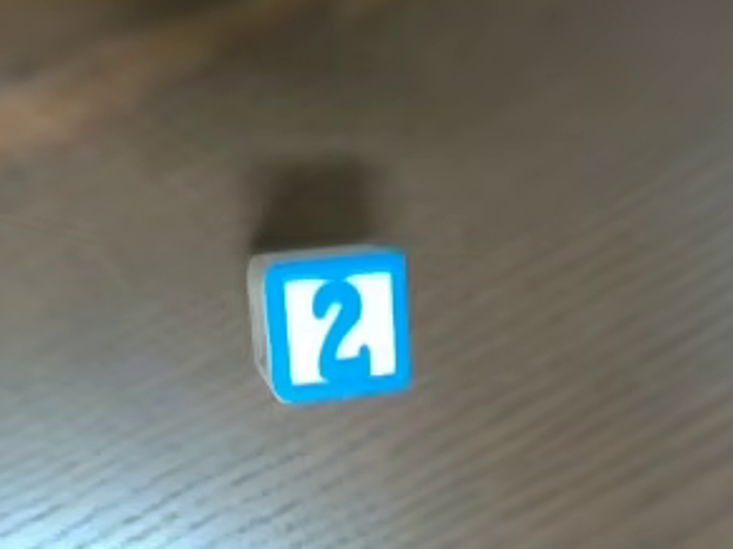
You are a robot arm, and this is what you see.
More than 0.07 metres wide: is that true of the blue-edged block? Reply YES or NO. NO.
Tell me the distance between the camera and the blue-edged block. 0.169 metres.
